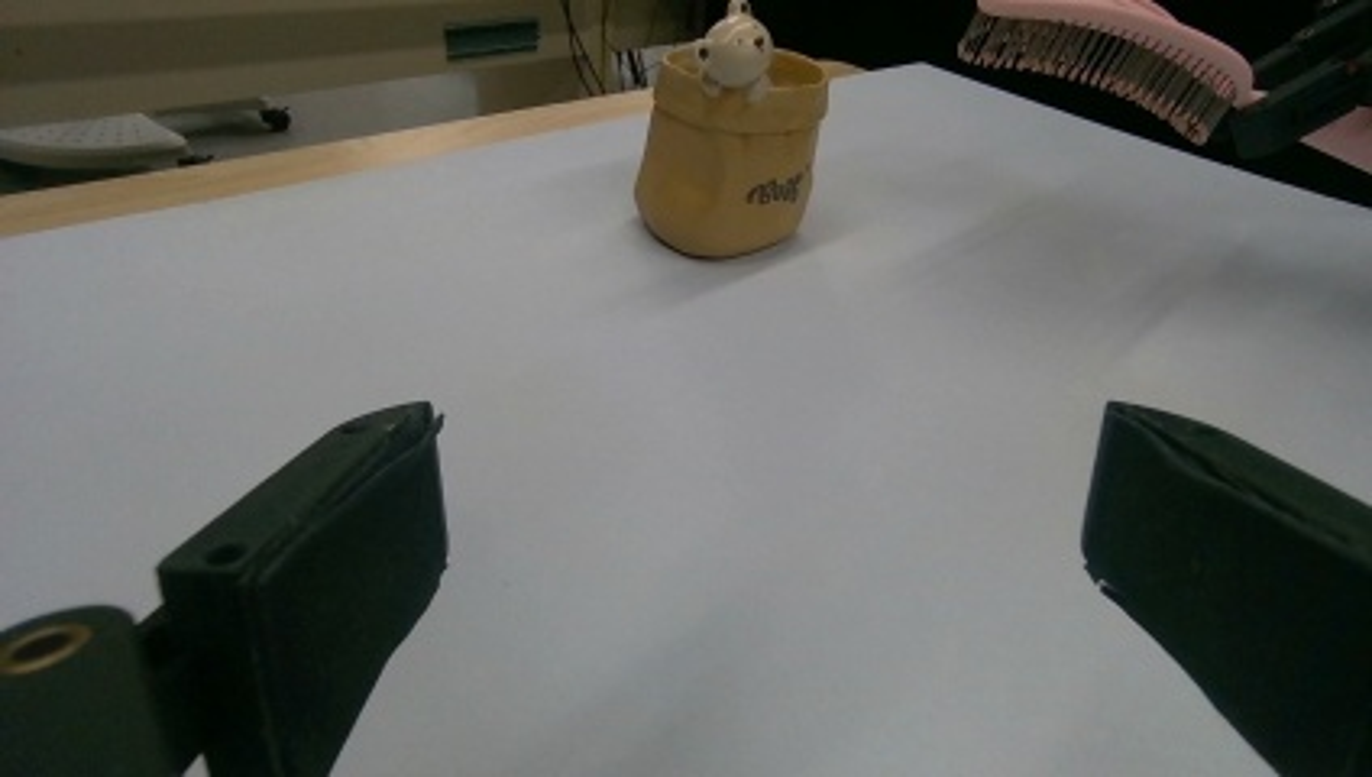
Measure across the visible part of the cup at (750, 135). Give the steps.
Actual size: about 7.3 cm
Opposite edges: (651, 115), (813, 148)
Apparent size = sqrt((813 - 651)^2 + (148 - 115)^2) = 165 px
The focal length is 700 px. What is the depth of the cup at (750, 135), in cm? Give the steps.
Depth = focal length * actual size / apparent size = 700 * 7.3 / 165 = 31.0 cm
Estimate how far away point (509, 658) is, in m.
0.169
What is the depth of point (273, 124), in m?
1.855
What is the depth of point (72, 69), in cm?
106.2
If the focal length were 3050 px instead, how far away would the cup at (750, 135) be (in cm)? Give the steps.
Depth = focal length * actual size / apparent size = 3050 * 7.3 / 165 = 134.9 cm
